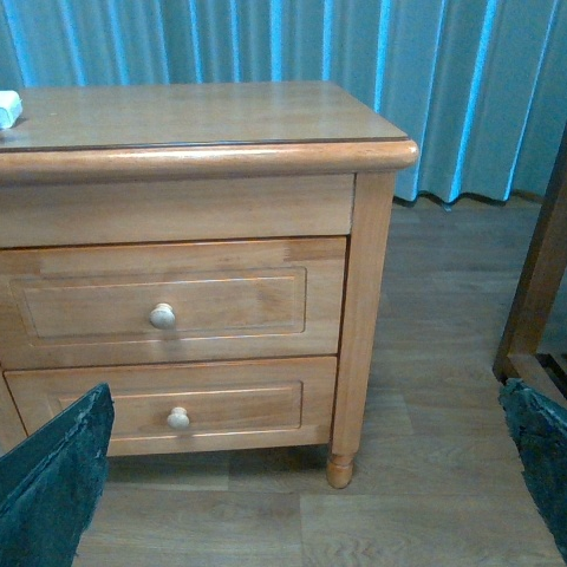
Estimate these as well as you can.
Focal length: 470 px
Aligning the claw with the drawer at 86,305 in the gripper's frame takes 0.189 m to the left and 0.183 m down.
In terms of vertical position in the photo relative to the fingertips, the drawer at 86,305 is further up.
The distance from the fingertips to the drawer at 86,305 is 0.421 m.
